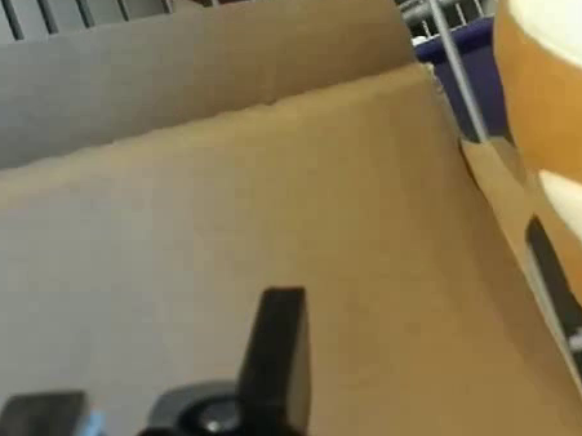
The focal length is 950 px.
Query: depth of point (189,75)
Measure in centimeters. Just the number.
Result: 24.3
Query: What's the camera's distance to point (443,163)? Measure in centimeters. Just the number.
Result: 28.1
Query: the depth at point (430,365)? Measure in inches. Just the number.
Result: 10.1
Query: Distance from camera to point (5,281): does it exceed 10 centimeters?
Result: Yes
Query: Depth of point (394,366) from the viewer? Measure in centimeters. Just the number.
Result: 25.0
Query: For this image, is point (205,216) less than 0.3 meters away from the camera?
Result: Yes
